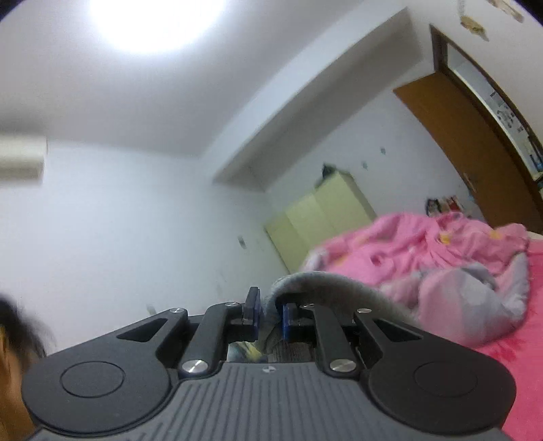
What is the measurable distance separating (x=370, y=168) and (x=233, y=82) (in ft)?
5.419

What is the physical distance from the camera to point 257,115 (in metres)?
2.354

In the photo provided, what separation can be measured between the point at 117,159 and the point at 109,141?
216 millimetres

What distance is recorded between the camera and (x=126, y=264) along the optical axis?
1533mm

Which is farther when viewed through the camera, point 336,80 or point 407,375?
point 336,80

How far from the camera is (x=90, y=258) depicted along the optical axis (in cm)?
135.3

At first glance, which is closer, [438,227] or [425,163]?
[438,227]

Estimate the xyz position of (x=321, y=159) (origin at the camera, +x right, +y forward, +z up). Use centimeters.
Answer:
(58.3, 278.9, 85.8)

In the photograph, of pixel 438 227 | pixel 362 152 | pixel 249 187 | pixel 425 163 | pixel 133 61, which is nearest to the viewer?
pixel 438 227

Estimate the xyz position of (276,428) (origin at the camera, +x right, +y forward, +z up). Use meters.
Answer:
(0.001, 0.041, -0.040)

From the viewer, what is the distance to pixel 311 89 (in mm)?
2185

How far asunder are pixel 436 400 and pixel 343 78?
10.141ft

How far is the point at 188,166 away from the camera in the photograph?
8.444 ft

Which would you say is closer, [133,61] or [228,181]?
[133,61]

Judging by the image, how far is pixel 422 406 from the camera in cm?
4.1

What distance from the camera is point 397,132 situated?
2262mm

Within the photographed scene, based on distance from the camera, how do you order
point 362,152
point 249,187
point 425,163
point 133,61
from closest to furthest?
point 133,61, point 425,163, point 362,152, point 249,187

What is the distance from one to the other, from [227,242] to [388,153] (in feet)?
6.147

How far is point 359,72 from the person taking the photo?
2.309 meters

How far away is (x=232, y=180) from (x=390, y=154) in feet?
5.977

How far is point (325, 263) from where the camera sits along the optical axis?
1.142 m

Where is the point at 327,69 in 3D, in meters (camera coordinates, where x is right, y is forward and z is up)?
(0.532, 1.984, 1.543)

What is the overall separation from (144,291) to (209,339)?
170.3 cm
